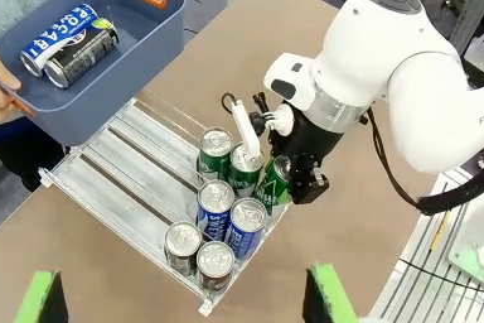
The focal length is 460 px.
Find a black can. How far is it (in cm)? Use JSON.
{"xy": [78, 56], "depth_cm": 64.1}
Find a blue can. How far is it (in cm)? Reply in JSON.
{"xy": [64, 33], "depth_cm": 66.7}
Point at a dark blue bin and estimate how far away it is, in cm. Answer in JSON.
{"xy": [73, 112], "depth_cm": 58.2}
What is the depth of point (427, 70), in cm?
41.0
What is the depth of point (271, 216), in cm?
73.0
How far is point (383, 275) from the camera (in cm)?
70.5
